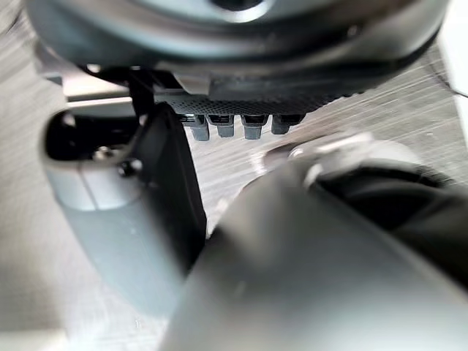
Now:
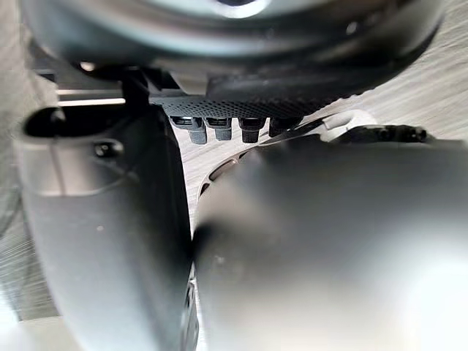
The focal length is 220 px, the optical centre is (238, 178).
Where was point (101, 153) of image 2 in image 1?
moved
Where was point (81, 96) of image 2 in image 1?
moved
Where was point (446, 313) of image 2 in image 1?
out of view
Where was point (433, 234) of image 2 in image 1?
out of view
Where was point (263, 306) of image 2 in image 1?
out of view
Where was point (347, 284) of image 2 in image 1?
out of view
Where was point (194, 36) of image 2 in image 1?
moved
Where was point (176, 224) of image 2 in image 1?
on the gripper
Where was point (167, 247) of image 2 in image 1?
on the gripper
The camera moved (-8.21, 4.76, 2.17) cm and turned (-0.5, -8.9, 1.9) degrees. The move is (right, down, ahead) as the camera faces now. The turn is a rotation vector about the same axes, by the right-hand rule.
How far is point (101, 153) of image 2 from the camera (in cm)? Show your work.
Match in image 1: it moved, so can't triangulate
Estimated depth ≈ 4.0 cm
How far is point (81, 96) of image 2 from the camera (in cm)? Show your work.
Match in image 1: it moved, so can't triangulate
Estimated depth ≈ 4.5 cm
